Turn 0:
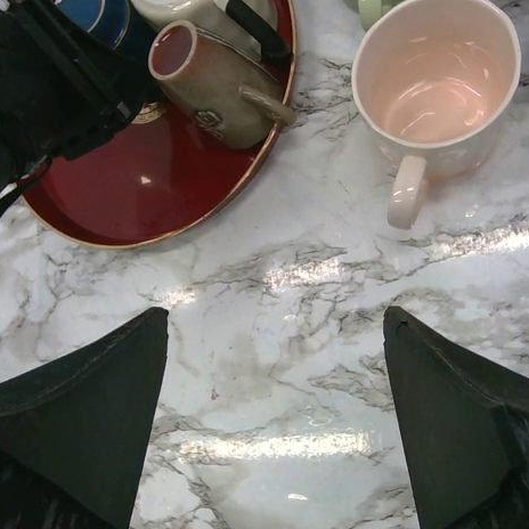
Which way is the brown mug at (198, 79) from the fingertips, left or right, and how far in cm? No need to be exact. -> 5 centimeters to the left
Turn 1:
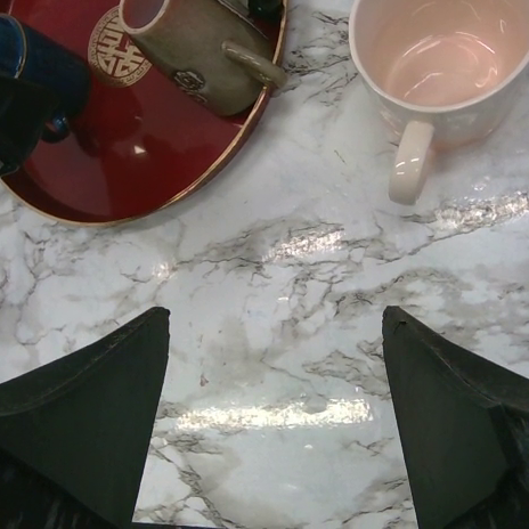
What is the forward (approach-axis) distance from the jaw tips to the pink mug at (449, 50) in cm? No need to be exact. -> 20 centimeters
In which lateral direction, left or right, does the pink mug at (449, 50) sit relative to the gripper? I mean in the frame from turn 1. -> right
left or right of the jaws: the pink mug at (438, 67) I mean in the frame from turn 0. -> right
